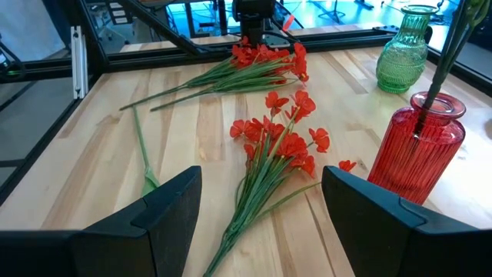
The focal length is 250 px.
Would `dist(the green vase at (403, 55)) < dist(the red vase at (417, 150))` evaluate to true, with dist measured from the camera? no
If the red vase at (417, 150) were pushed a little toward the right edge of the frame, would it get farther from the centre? yes
